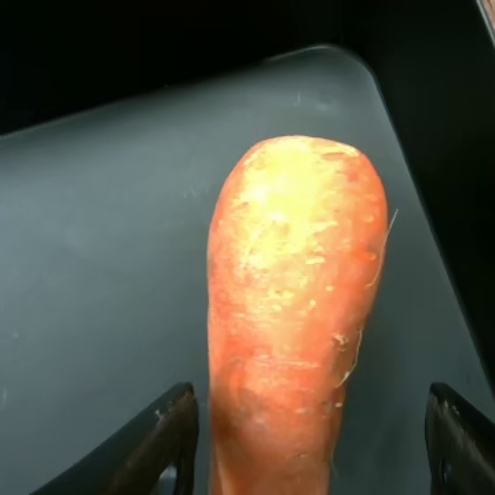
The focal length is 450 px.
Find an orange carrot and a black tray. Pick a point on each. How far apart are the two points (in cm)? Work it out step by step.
Orange carrot: pixel (293, 303), depth ≈ 8.6 cm
Black tray: pixel (40, 275), depth ≈ 11.6 cm
Difference in the image plane ≈ 6.8 cm
Depth difference = 11.6 - 8.6 = 3.0 cm
Total distance = sqrt(difference in the image plane^2 + depth difference^2) = sqrt(6.8^2 + 3.0^2) = 7.4 cm
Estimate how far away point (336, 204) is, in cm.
8.9
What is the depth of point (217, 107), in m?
0.13
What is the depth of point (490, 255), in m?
0.11
